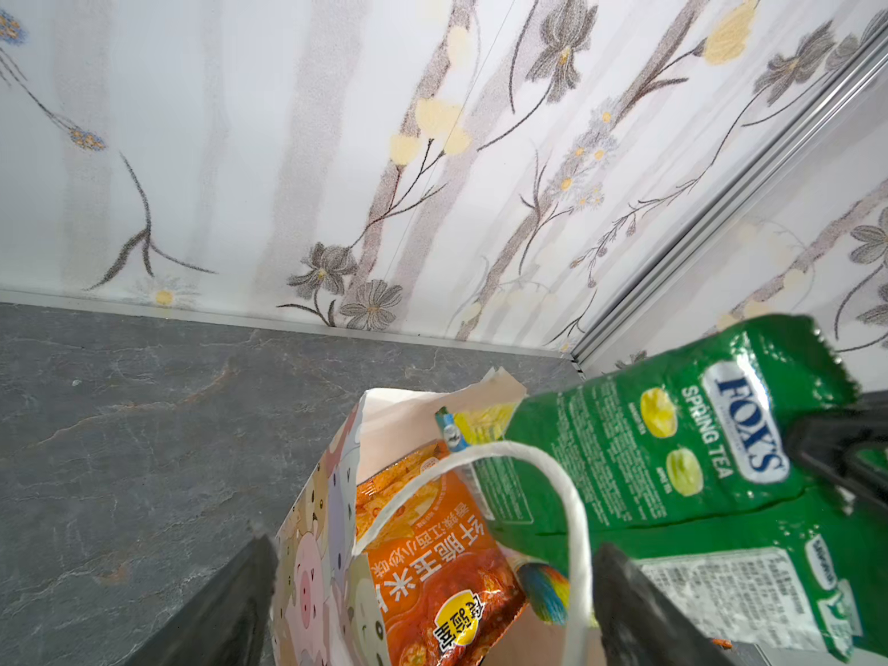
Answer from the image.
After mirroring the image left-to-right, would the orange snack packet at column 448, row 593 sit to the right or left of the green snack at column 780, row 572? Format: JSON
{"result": "right"}
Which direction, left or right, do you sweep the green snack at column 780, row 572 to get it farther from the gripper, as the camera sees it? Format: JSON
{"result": "right"}
